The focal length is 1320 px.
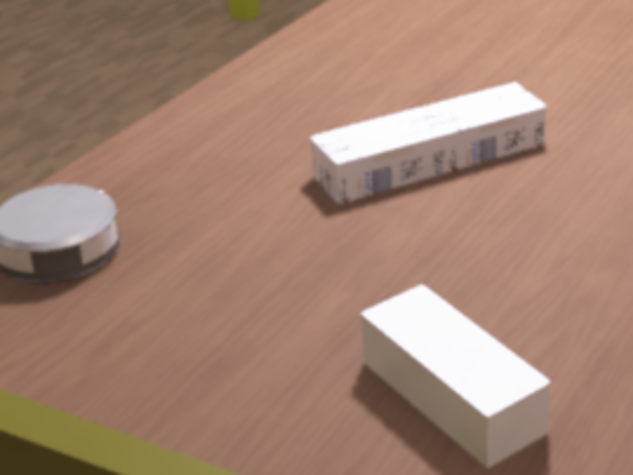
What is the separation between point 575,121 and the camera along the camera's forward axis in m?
1.149

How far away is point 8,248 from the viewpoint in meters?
0.983

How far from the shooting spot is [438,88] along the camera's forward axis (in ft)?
3.989

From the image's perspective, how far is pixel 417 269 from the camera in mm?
977

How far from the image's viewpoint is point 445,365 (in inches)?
32.25

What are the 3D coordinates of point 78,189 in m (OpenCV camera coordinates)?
(-0.170, -0.037, 1.034)

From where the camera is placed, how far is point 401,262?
3.235ft

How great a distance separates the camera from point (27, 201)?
1.024 metres

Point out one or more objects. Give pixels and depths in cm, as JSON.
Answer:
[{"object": "can", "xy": [55, 233], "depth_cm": 98.5}, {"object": "box", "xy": [427, 142], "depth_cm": 106.4}]

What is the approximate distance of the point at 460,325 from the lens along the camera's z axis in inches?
33.50

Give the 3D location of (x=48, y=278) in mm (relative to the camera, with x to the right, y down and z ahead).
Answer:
(-181, 26, 989)
